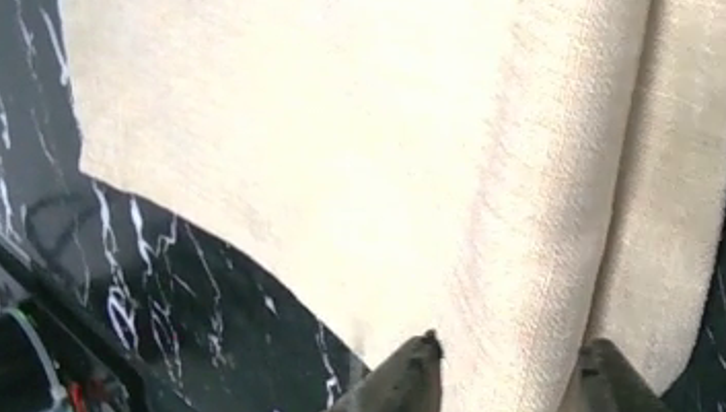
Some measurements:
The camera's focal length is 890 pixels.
Tell me how far into the scene the spot at pixel (138, 225) sits, measured from the camera. Give it in meters.
0.402 meters.
Order the spot at pixel (297, 73) and the spot at pixel (722, 95) by distance to the camera: which is closest?
Pretty sure it's the spot at pixel (722, 95).
Give the 3D distance separating the spot at pixel (161, 167) and the spot at pixel (297, 73). Give it in meters.
That's roughly 0.107 meters.
